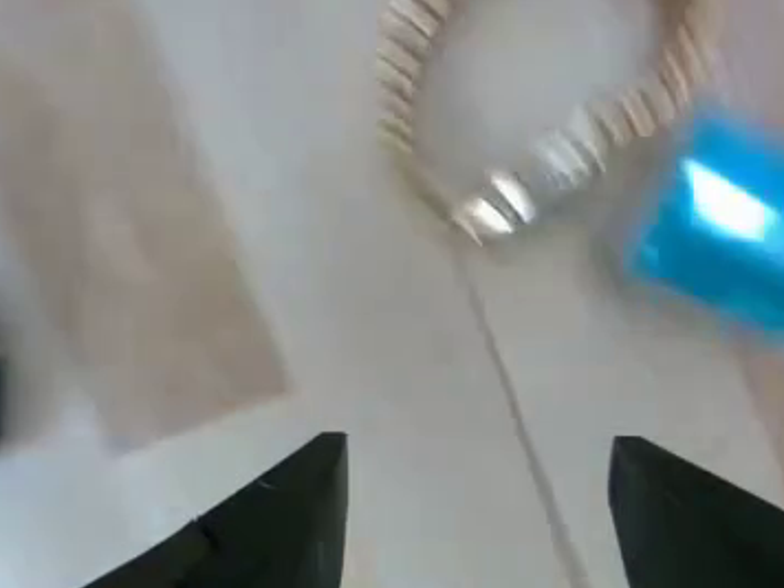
(1) What side-to-side motion aligns the claw with the little blue plug @ column 760, row 205 (inches)?
Solution: Right by 1.8 in
(2) What is the depth gap between the gripper fingertips and the little blue plug @ column 760, row 205, along the approach direction only (inches)?
Solution: 0.7 in
(3) Homework: in the wrist camera image, how far above or below the gripper axis is the little blue plug @ column 760, row 205 (inches)?
Solution: Up by 1.4 in
